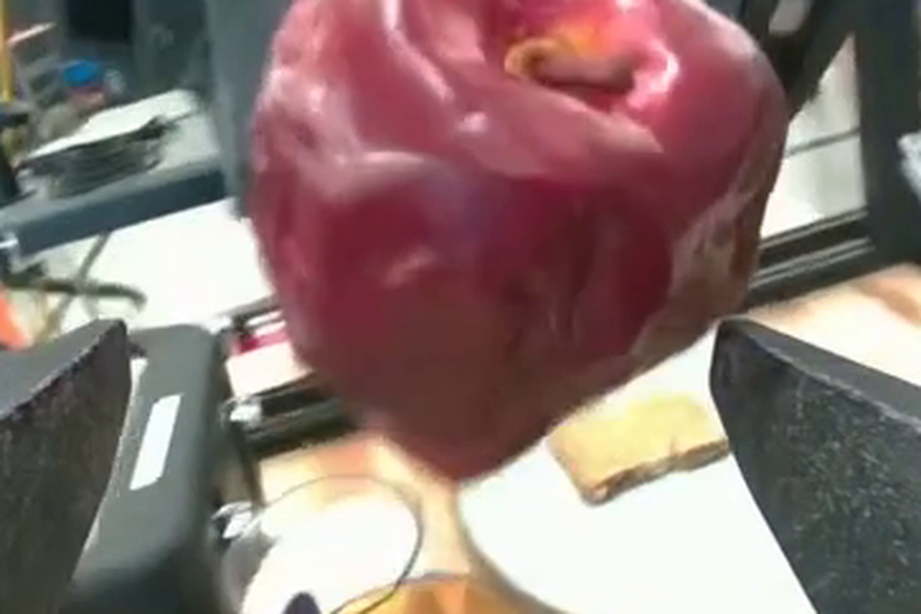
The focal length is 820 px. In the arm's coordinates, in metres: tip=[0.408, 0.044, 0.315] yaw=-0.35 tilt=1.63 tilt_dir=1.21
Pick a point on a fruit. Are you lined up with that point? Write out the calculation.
Fruit: at (518, 204)
Spot straight below the gripper: (425, 353)
Offset right in the picture ≈ 0.015 m
Offset up in the picture ≈ -0.015 m, after correcting for the viewing angle (in raw pixels, the point is above the landing spot)
Picture right, in the arm's axes = (cos(yaw), sin(yaw)) = (cos(-0.35), sin(-0.35)) = (0.939, -0.343)
Picture up, in the arm's axes = (-sin(yaw), cos(yaw)) = (0.343, 0.939)
Move = offset right × picture right + offset up × picture up = 0.015 × (0.939, -0.343) + (-0.015) × (0.343, 0.939) = (0.009, -0.019) m
Target = tip + move = (0.408, 0.044) + (0.009, -0.019) = (0.417, 0.025) m
Distance to move = √(0.009² + (-0.019)²) = 0.021 m
Lined up (within 0.02 m)? 0.021 ≥ 0.02, so no
